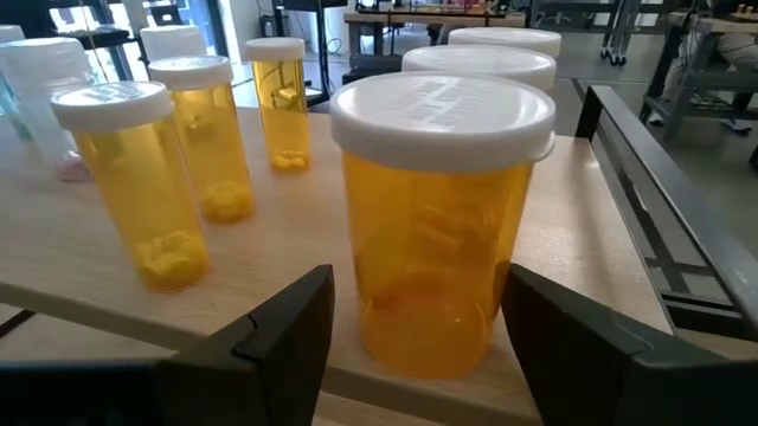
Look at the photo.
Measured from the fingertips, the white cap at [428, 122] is 6 cm away.
